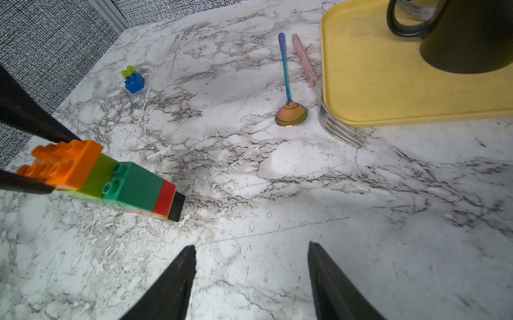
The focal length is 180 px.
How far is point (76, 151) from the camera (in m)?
0.119
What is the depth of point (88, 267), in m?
0.239
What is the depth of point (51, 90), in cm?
58.0
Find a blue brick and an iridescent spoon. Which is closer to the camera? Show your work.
Blue brick: at (134, 83), depth ~ 40.8 cm
Iridescent spoon: at (292, 114), depth ~ 22.1 cm
Depths: 22.1 < 40.8
Answer: iridescent spoon
